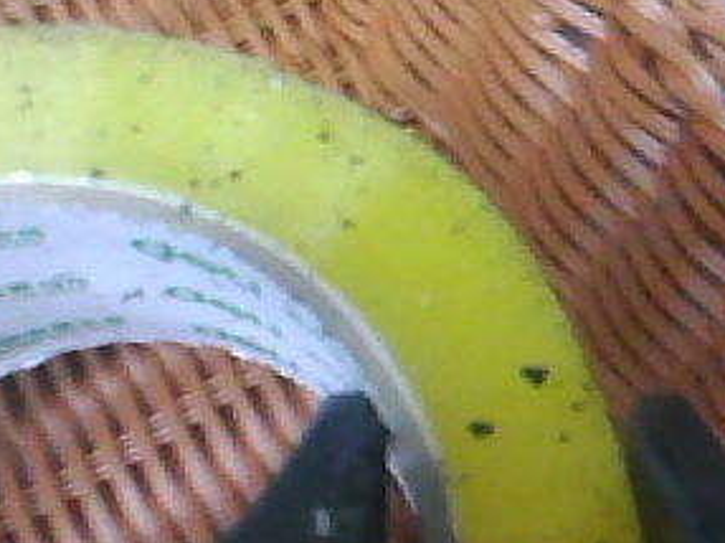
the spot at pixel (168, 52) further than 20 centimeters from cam no
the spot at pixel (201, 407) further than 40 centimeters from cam no
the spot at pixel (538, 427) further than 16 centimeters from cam no
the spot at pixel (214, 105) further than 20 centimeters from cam no
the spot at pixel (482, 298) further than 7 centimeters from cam yes
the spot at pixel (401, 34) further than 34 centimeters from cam no
